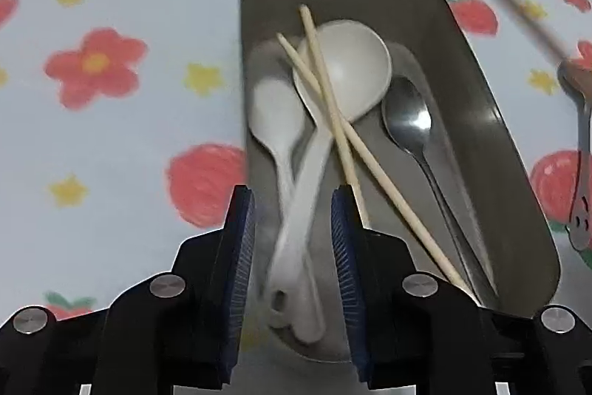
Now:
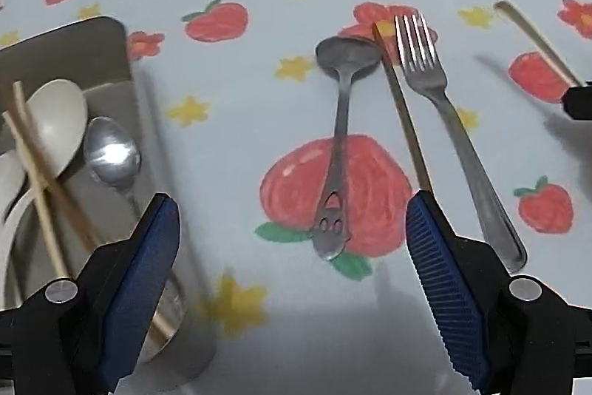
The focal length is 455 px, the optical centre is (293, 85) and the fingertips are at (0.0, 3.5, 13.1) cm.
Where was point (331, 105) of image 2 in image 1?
[573, 123]
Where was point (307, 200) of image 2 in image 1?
[563, 199]
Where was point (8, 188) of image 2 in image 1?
[291, 121]
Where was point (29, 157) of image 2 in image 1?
[323, 95]
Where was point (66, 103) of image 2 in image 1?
[365, 50]
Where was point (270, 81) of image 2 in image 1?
[525, 86]
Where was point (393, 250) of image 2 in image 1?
out of view
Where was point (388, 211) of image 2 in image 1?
out of view
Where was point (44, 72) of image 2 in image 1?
[332, 8]
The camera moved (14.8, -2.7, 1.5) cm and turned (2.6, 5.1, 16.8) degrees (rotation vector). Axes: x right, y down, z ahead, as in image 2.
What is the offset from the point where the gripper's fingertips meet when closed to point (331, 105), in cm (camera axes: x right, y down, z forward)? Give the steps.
Match in image 1: (573, 123)
Lens distortion: too large to triangulate
Estimated depth ≈ 27.5 cm
Right of the camera = (x - centre x) · depth / focal length = (331 - 293) · 27.5 / 455 = 2.3 cm
Down from the camera = (y - centre y) · depth / focal length = (105 - 85) · 27.5 / 455 = 1.2 cm
From the fingertips = (right, down, depth) - fingertips = (2.3, 1.2, 27.5) - (0.0, 3.5, 13.1) = (2.3, -2.3, 14.4) cm
Is that point where the fingertips would close? no
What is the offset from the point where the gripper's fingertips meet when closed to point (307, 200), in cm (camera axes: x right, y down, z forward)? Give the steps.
Match in image 1: (563, 199)
Lens distortion: too large to triangulate
Estimated depth ≈ 23.0 cm
Right of the camera = (x - centre x) · depth / focal length = (307 - 293) · 23.0 / 455 = 0.7 cm
Down from the camera = (y - centre y) · depth / focal length = (200 - 85) · 23.0 / 455 = 5.8 cm
From the fingertips = (right, down, depth) - fingertips = (0.7, 5.8, 23.0) - (0.0, 3.5, 13.1) = (0.7, 2.3, 9.9) cm
Is that point where the fingertips would close? no
